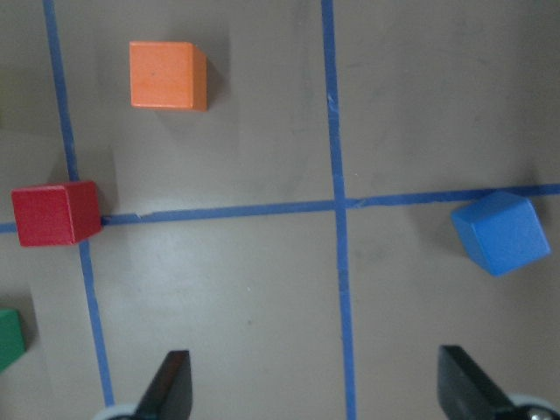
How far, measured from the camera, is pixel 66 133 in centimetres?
37.4

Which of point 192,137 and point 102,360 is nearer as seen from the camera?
point 192,137

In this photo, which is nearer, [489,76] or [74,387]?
[489,76]

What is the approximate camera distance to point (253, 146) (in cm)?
36.9

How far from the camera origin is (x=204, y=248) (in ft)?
1.271

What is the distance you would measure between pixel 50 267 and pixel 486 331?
1.402 feet

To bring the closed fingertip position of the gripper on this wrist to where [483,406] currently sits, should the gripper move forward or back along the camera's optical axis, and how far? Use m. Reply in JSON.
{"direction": "back", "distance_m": 0.048}

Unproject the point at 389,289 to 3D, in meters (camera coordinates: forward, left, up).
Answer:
(0.387, -0.103, -0.075)

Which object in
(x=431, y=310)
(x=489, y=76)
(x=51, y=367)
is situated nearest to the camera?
(x=489, y=76)

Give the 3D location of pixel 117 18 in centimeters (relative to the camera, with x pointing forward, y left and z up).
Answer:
(35.4, 14.3, 16.7)

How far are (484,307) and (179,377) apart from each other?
34.4 centimetres

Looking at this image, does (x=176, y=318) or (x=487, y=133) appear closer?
(x=487, y=133)

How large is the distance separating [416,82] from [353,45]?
0.208 feet

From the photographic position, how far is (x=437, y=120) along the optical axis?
0.358 m

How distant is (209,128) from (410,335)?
0.900 ft

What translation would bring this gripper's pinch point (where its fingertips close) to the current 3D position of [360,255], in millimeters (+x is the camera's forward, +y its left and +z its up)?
(223, -63, 14)

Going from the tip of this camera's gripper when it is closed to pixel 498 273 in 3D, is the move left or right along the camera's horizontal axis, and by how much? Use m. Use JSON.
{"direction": "right", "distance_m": 0.162}

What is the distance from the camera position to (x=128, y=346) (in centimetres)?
40.8

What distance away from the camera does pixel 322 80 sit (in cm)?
35.6

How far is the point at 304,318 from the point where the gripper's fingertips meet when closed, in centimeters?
24.1

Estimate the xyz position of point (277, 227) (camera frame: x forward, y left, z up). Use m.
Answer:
(0.381, 0.004, -0.016)

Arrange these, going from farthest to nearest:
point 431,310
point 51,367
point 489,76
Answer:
1. point 51,367
2. point 431,310
3. point 489,76

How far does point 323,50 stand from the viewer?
352 mm

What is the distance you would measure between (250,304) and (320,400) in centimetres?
12.3

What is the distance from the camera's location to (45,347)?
0.412 metres

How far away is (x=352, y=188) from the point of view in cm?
37.2
